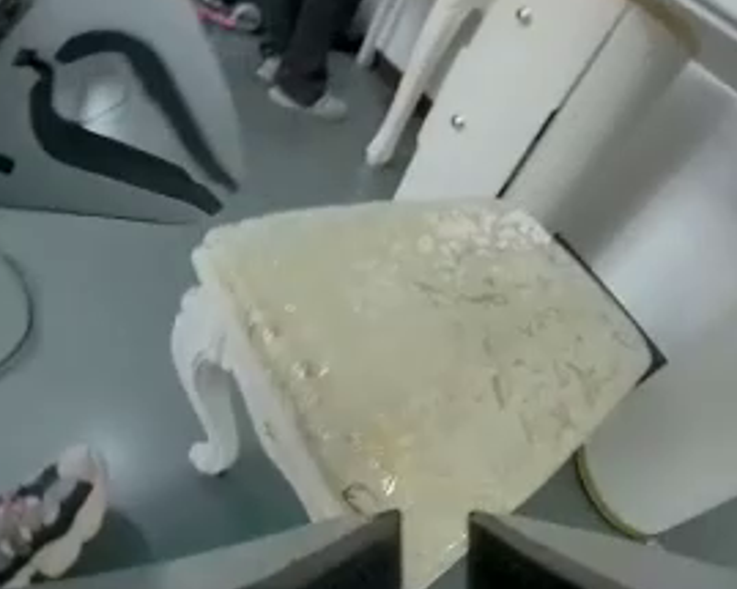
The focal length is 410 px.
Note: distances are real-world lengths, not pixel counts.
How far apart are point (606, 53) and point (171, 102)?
28.07 inches

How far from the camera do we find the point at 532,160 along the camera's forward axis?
735mm

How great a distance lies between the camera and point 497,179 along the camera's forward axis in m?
0.781

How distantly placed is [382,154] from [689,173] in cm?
91.1

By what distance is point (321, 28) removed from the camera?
1220 millimetres

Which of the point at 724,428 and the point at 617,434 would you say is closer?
the point at 724,428

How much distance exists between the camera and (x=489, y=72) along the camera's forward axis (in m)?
0.706

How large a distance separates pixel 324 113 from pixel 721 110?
127.6cm

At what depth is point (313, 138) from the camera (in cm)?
136.1

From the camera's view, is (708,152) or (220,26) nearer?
(708,152)

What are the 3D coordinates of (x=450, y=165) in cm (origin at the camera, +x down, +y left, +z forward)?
(-27.2, -16.7, 83.5)

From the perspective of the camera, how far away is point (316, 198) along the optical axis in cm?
115.2

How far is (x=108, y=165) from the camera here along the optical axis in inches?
5.99

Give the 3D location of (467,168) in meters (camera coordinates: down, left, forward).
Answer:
(-0.260, -0.196, 0.808)

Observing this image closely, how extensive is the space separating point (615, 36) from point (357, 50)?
1776 mm

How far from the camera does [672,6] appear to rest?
461mm

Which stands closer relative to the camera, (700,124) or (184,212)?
(184,212)

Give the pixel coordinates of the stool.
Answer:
(415, 338)
